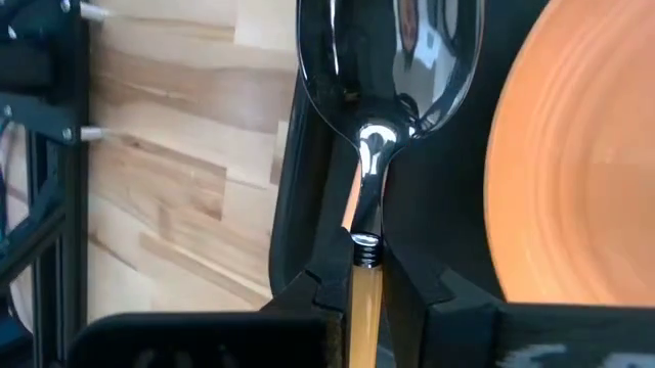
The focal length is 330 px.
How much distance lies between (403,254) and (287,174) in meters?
0.127

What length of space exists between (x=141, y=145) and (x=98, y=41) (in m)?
0.105

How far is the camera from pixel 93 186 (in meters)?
0.336

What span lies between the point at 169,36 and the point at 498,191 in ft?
0.854

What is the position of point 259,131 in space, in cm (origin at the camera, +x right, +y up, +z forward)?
(-5.2, 3.8, 23.3)

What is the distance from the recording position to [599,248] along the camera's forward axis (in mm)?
151

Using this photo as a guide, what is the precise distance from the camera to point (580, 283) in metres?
0.152

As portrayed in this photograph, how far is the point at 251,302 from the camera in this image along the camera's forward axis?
26.2cm

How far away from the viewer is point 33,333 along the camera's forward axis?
16.96 inches

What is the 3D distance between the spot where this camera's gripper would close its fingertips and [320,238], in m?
0.115

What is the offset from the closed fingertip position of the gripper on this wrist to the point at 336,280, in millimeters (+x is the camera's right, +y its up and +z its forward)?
(-10, -1, -41)

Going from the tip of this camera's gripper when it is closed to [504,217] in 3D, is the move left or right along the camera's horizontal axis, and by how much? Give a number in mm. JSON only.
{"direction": "right", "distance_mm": 64}

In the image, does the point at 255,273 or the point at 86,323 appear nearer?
the point at 255,273

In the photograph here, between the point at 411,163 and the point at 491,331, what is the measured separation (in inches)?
6.00

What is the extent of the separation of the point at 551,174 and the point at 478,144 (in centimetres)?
3.6

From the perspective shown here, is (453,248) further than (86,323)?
No

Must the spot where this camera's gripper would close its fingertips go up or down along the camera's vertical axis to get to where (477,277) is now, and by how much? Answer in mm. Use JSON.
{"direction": "down", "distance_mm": 32}

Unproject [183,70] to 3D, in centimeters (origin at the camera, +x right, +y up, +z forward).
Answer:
(-11.7, 9.0, 25.6)

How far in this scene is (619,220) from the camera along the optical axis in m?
0.147

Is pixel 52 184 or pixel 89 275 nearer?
pixel 52 184

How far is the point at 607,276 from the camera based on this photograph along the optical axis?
0.151 metres

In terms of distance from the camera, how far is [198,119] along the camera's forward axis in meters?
0.258

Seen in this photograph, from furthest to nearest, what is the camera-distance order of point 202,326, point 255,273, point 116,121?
point 116,121 → point 255,273 → point 202,326

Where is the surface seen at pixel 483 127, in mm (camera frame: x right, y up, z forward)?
(76, 29, 168)

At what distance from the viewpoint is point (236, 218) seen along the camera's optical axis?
0.255 meters

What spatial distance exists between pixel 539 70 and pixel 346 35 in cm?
8.9

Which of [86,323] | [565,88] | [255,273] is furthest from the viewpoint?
[86,323]
